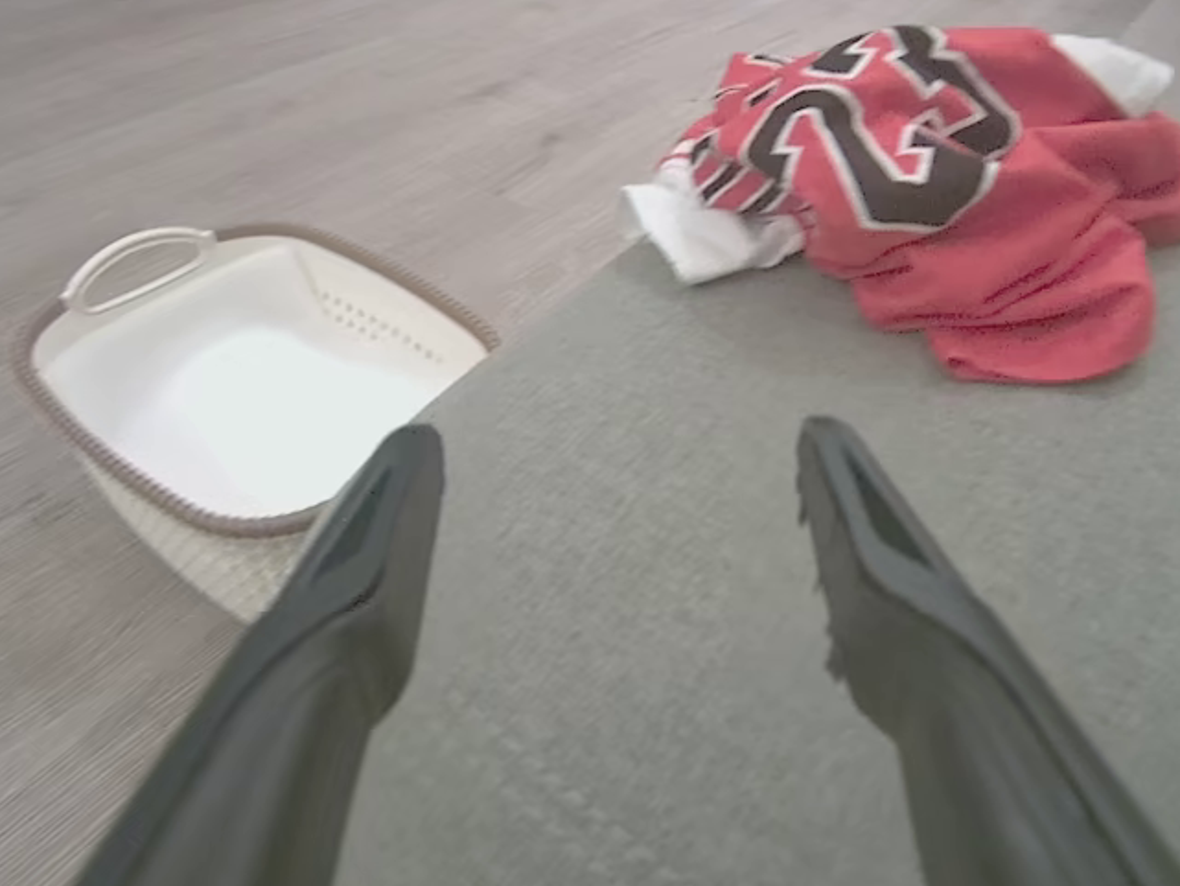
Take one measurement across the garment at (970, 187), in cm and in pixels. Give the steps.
Real size ≈ 15.2 cm
Opposite edges: (715, 95), (1146, 250)
Apparent size = √((1146 - 715)² + (250 - 95)²) = 458 px
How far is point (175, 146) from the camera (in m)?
1.120
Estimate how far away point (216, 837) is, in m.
0.060
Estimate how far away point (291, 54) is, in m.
1.364
